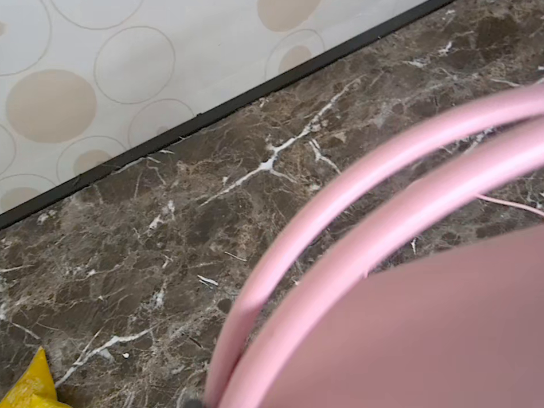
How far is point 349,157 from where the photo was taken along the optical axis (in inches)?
20.16

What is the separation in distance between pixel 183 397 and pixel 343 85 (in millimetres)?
427

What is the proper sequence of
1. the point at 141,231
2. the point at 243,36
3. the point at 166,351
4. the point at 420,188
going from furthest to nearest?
the point at 243,36
the point at 141,231
the point at 166,351
the point at 420,188

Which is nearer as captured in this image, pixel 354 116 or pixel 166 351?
pixel 166 351

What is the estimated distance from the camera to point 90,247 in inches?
18.15

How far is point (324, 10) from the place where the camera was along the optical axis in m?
0.558

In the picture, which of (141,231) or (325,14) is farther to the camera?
(325,14)

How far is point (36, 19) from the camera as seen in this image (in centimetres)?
35.3

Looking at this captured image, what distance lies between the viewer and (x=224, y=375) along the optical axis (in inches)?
3.36

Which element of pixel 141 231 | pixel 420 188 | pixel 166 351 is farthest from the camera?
pixel 141 231

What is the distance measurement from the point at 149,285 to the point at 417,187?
0.422 meters

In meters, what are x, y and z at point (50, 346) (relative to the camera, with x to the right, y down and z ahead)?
(-0.257, 0.155, 0.411)

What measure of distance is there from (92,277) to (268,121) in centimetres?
30.1

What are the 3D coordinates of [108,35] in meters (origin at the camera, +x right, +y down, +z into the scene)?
(-0.185, -0.176, 0.408)

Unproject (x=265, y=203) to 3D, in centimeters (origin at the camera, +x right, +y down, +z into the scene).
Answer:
(-1.1, 0.0, 48.5)

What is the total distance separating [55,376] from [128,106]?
1.057 feet

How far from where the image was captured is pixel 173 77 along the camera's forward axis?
19.72 inches

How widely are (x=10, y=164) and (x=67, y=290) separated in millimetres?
174

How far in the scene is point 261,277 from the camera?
0.287 feet

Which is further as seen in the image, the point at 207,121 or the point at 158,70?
the point at 207,121

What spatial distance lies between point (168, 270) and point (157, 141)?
0.196 m

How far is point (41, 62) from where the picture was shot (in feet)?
1.269

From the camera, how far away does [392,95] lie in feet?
1.805
